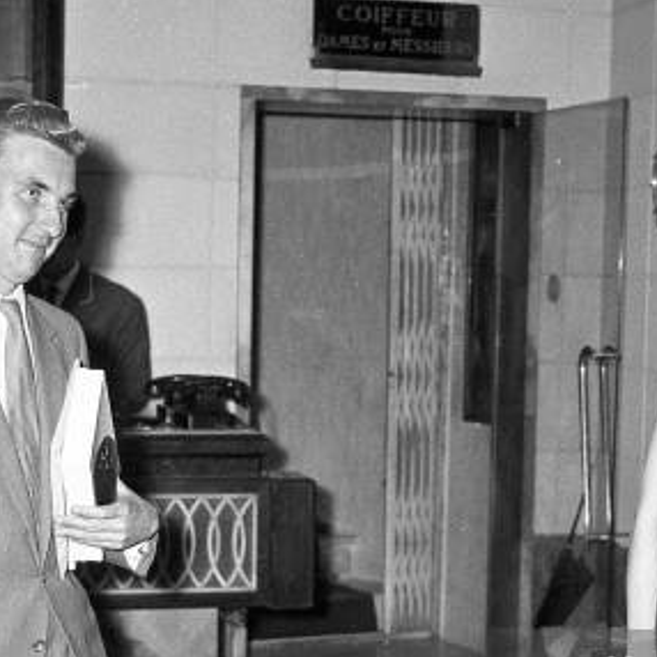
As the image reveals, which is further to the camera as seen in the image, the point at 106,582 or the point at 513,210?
the point at 513,210

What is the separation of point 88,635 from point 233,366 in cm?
375

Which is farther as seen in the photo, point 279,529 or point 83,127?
point 83,127

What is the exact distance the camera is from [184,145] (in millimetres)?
6448

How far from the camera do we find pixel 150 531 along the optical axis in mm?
2808

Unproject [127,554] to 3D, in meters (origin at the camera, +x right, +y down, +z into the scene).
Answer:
(-0.31, 0.35, 2.88)

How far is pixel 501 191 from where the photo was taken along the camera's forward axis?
7.15 metres

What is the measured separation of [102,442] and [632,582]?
2.69 ft

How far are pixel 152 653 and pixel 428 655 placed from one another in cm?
279

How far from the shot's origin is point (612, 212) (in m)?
6.17

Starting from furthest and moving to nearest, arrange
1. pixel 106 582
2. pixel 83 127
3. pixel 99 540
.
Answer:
pixel 83 127
pixel 106 582
pixel 99 540

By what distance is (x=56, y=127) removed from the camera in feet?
9.01

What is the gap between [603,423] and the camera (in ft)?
20.0

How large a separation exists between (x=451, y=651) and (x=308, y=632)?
2.09 ft

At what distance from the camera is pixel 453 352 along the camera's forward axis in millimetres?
8069

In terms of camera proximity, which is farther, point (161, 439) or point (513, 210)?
point (513, 210)

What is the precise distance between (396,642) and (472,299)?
5.01 feet

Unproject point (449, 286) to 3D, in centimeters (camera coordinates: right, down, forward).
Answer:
(53, -18, 818)

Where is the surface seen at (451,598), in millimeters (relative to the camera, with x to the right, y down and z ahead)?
(522, 1146, 7900)

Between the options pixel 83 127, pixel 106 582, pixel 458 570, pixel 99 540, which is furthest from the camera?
pixel 458 570

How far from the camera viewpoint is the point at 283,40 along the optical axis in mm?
6489

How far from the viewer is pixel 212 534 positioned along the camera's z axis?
497cm

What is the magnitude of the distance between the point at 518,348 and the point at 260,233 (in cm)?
132
